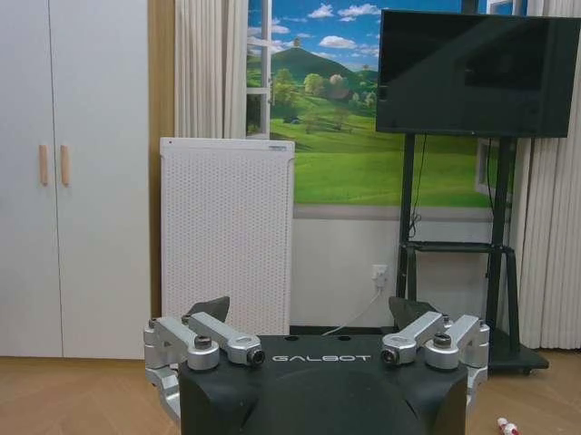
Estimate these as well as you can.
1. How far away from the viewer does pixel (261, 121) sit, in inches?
78.3in
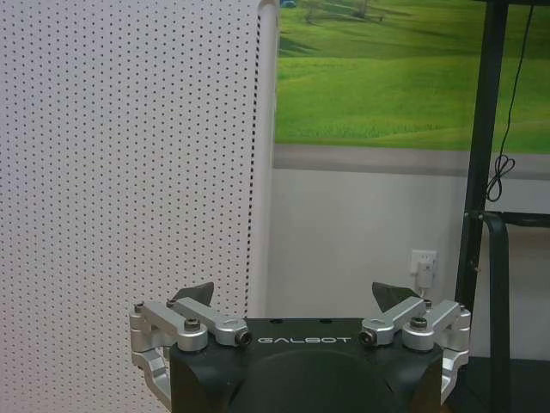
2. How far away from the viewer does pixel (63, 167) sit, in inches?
25.8in
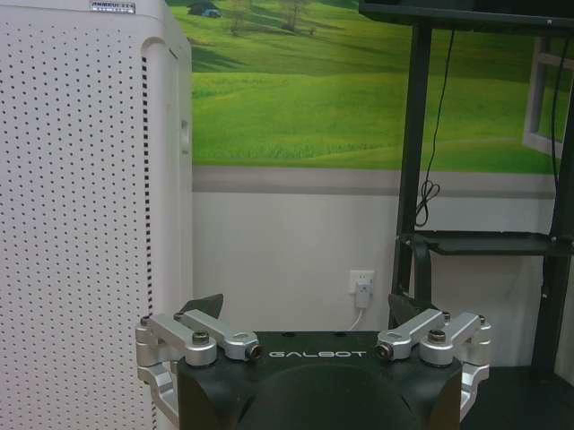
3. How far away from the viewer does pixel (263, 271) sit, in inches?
47.0in
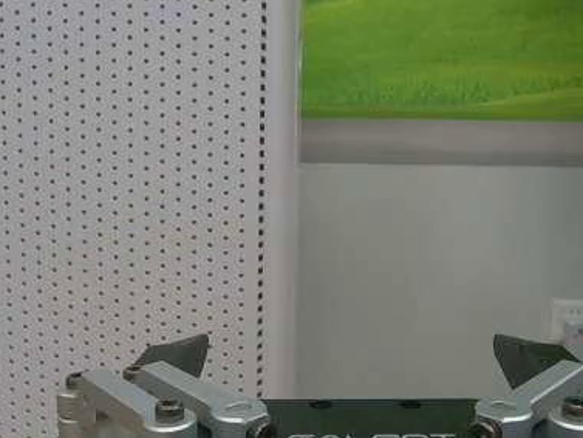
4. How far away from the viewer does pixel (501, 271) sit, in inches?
45.8in
